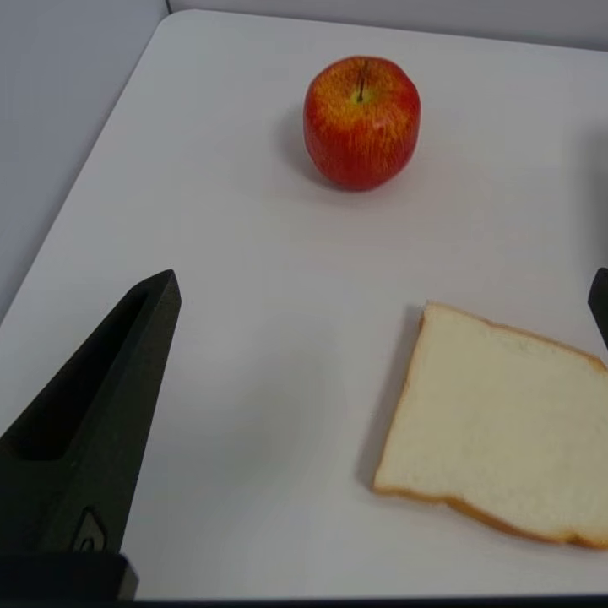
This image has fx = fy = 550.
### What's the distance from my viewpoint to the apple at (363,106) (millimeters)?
329 mm

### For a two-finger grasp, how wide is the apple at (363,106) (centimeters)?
7.2 cm

